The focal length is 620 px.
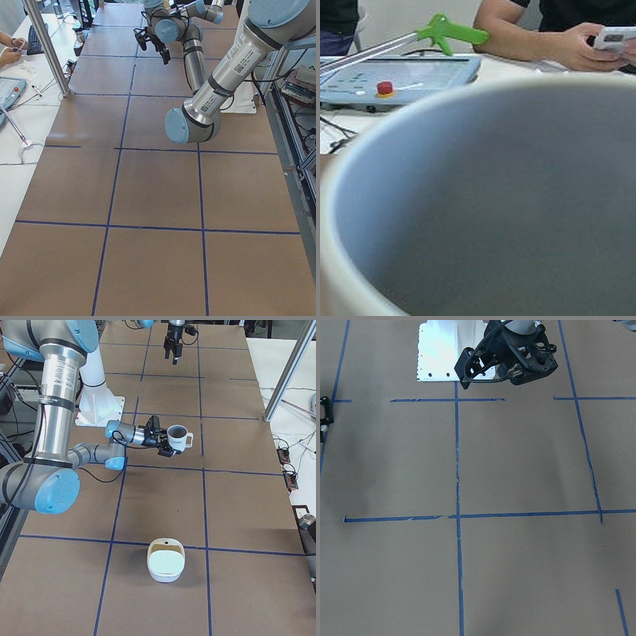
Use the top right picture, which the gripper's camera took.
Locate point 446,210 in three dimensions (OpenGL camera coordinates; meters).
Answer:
(-0.006, -0.010, -0.121)

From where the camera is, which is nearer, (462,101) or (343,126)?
(462,101)

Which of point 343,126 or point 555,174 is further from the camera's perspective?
point 343,126

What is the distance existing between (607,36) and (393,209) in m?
1.009

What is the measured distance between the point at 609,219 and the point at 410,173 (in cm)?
4.3

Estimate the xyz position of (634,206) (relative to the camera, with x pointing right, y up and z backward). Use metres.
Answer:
(0.032, -0.010, -0.125)

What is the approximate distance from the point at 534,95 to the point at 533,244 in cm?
3.2

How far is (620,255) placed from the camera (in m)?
0.129

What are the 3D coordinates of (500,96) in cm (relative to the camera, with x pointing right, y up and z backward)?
(0.4, 1.2, -11.7)

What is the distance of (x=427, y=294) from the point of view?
125 mm

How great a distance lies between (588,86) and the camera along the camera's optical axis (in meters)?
0.120

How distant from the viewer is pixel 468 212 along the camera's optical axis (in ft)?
0.407

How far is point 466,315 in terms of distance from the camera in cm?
13.2

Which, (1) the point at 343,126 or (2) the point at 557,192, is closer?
(2) the point at 557,192

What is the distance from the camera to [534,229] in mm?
129

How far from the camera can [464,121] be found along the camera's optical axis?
11.6 centimetres

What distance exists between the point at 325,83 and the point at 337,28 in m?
0.602

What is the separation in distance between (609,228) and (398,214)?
45mm

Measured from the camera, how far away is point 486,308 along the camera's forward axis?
0.133m

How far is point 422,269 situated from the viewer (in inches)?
4.82

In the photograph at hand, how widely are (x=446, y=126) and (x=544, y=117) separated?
20 millimetres
